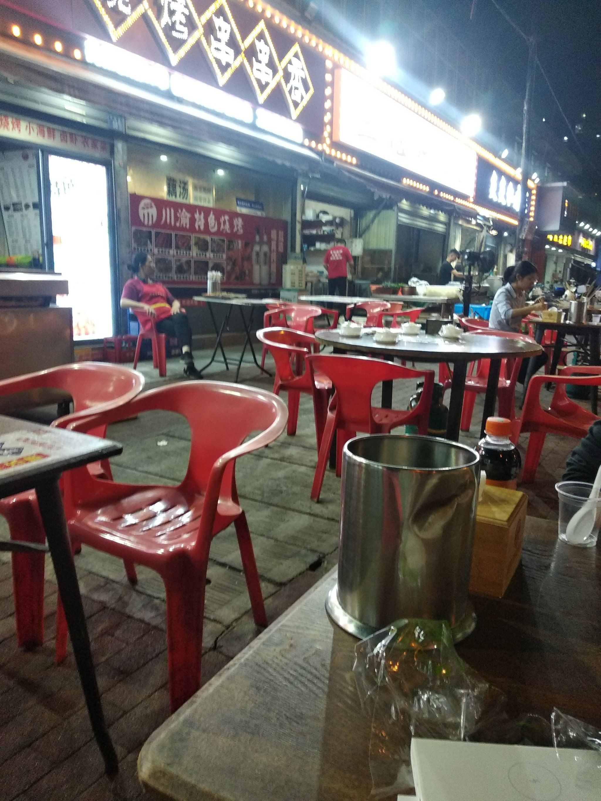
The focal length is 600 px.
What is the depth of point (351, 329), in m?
3.40
